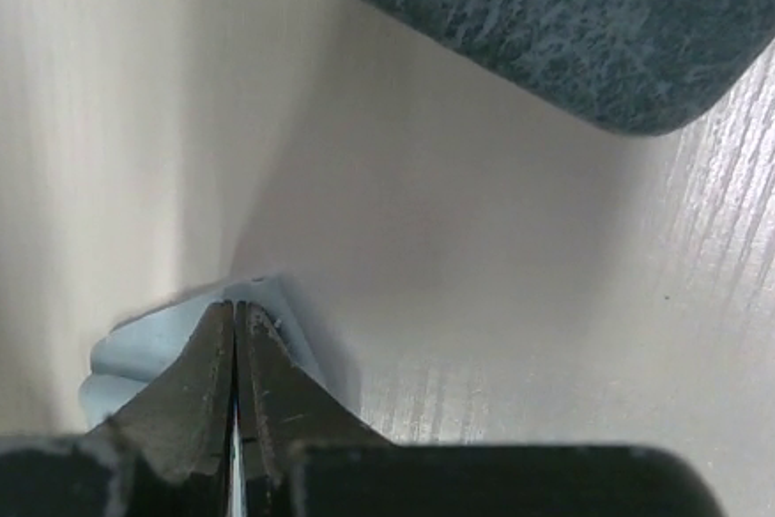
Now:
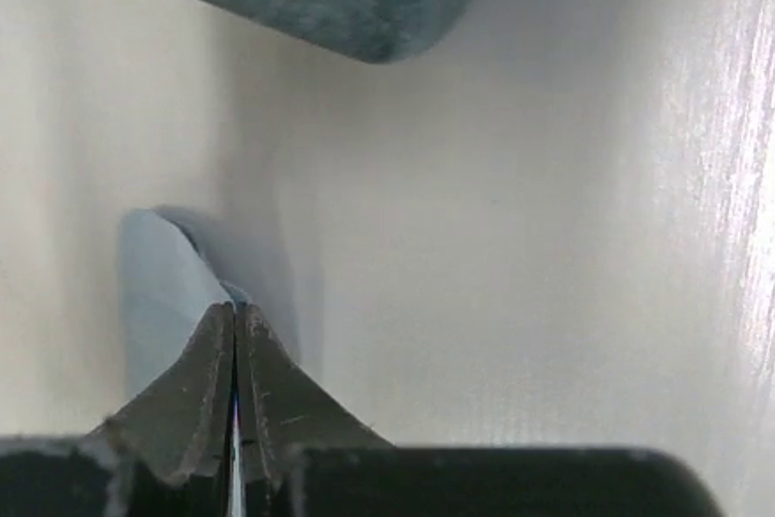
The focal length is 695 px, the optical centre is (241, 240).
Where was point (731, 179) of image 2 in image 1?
out of view
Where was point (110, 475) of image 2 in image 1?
on the gripper
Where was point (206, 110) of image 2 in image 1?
[286, 121]
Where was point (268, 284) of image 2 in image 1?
[332, 342]
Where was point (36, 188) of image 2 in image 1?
[38, 177]
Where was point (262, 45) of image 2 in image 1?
[383, 50]
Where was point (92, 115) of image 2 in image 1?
[127, 102]
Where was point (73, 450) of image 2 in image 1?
on the gripper
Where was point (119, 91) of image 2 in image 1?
[168, 77]
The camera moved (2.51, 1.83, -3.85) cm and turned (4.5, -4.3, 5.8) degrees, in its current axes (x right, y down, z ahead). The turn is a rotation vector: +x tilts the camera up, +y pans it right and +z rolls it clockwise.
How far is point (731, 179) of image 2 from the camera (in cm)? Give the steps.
Match in image 1: out of view, so can't triangulate
Depth by eye ~ 11.9 cm
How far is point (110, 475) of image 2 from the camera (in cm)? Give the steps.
Match in image 1: it moves with the camera, so can't triangulate
Depth by eye ~ 3.3 cm
